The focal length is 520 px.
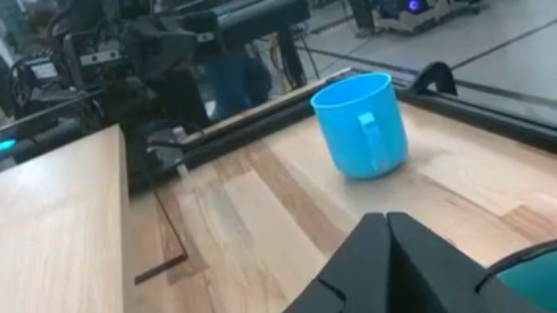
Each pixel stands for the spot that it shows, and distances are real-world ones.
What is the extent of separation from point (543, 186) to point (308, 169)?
273 millimetres

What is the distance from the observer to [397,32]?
187.61 inches

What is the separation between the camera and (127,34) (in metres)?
0.583

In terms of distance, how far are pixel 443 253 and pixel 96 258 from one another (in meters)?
0.190

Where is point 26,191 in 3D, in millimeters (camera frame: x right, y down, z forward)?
(-175, 24, 379)

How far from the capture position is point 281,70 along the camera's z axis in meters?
1.549

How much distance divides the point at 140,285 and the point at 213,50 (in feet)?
1.010

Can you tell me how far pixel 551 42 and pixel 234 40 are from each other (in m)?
2.783

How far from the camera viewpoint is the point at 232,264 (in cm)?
47.7

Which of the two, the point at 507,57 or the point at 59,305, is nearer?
the point at 59,305

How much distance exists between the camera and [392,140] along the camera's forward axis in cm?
50.0

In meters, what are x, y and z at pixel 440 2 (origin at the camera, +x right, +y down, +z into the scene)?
(1.513, -1.439, 4.636)

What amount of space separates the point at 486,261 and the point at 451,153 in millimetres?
180

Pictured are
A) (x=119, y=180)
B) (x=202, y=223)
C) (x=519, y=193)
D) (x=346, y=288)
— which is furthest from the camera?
(x=202, y=223)

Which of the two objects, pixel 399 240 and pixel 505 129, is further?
pixel 505 129

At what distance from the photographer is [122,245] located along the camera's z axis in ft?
0.786

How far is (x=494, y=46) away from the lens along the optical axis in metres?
3.449

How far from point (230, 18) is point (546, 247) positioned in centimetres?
99.7

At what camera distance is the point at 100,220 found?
277mm

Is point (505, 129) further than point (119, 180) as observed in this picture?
Yes

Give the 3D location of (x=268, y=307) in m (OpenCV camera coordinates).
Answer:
(-0.006, 0.115, 0.399)

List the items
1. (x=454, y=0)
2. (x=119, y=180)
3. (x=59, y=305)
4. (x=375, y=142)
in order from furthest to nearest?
(x=454, y=0) > (x=375, y=142) > (x=119, y=180) > (x=59, y=305)

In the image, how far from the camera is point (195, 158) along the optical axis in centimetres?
76.4
